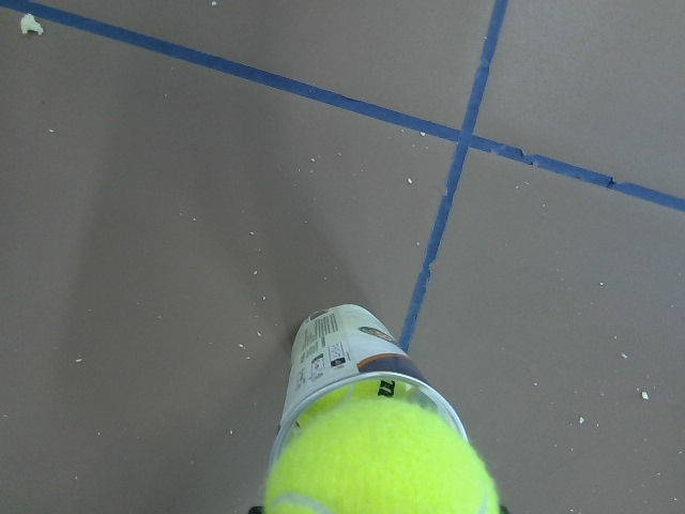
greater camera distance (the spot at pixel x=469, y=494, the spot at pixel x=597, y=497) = The spot at pixel x=597, y=497
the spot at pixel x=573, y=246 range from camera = 0.40 meters
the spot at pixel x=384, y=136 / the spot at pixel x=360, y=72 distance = 0.05 meters
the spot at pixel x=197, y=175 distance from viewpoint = 0.38 meters
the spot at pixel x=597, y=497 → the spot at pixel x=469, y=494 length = 0.36 meters
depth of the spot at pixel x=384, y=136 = 0.39 meters
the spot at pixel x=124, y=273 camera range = 0.38 meters
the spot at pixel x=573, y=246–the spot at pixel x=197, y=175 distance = 0.30 meters
